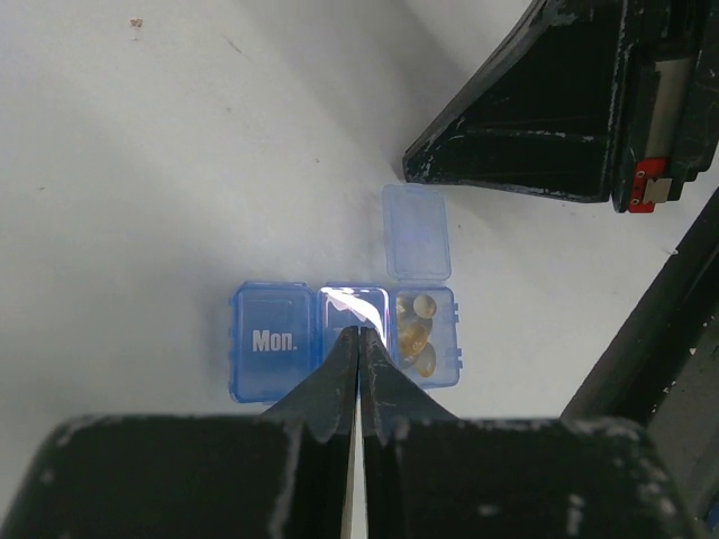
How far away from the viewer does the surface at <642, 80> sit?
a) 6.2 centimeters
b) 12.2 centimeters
b
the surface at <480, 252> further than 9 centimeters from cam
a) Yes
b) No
a
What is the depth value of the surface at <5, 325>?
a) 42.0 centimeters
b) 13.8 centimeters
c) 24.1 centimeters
b
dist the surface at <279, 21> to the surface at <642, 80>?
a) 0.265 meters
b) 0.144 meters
b
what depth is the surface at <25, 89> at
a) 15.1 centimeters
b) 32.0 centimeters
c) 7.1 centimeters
a
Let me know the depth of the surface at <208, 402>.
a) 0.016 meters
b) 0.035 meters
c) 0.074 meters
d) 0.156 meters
d
